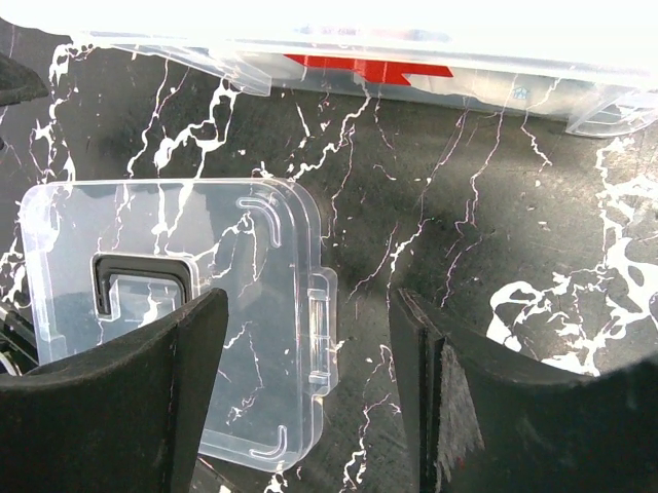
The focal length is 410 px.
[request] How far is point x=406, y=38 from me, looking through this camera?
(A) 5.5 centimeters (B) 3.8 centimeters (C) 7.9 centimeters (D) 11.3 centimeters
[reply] C
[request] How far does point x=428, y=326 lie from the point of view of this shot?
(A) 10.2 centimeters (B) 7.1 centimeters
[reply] A
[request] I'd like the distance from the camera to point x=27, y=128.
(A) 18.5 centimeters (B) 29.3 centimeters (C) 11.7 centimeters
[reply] B
